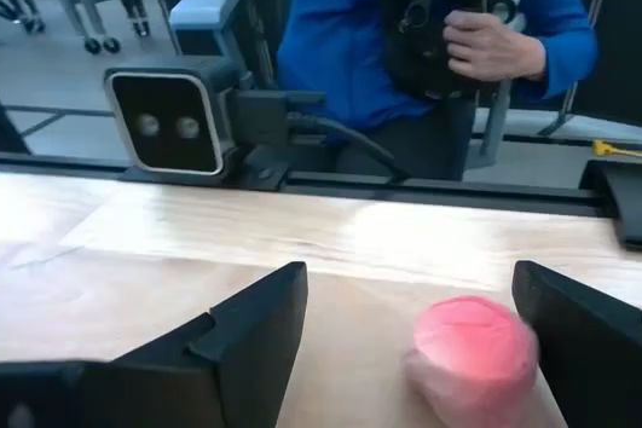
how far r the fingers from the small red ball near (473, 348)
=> 2.9cm
